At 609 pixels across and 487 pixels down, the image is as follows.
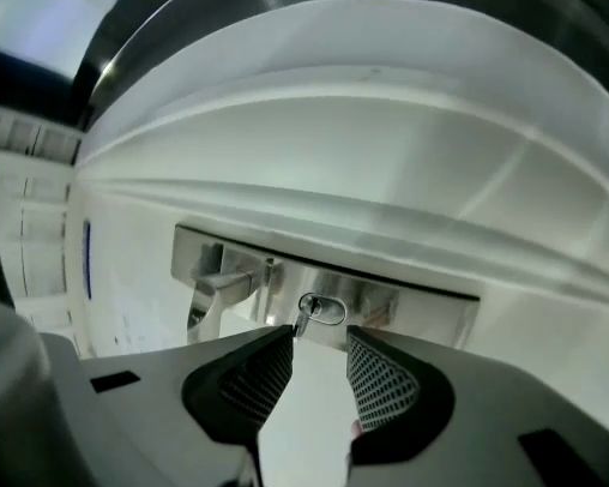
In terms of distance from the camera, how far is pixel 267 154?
0.392ft

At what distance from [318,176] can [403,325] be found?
0.416 feet

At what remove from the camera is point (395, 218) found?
0.333 feet

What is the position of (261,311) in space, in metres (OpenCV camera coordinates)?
(-0.040, 0.064, 0.164)

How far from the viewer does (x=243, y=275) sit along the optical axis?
0.152 m

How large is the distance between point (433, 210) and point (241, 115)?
0.150 meters

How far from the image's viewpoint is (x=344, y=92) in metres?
0.088

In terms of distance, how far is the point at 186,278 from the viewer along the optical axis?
20.3 centimetres

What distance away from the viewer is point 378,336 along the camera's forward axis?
3.53 inches

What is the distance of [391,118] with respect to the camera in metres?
0.083

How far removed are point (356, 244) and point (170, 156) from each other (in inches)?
8.01

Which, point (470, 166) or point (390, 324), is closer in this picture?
point (470, 166)

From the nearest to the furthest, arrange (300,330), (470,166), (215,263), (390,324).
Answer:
1. (470,166)
2. (390,324)
3. (300,330)
4. (215,263)

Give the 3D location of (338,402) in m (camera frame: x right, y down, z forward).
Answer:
(0.032, 0.160, 0.146)

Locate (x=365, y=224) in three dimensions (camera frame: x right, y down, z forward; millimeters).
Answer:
(38, -12, 109)

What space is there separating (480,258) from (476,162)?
60 mm

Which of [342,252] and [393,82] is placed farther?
[342,252]

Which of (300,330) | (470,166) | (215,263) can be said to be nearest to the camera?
(470,166)

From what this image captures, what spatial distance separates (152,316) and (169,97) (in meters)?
0.321

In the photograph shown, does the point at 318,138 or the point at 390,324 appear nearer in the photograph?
the point at 318,138

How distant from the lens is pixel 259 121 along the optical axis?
11.4 centimetres

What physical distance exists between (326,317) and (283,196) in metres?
0.101

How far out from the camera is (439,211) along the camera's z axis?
9.0 cm
